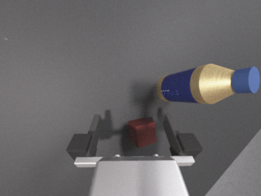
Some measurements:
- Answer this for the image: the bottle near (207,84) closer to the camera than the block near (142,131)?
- Yes
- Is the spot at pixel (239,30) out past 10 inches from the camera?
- Yes
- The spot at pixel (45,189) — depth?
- I'd say 0.146 metres.
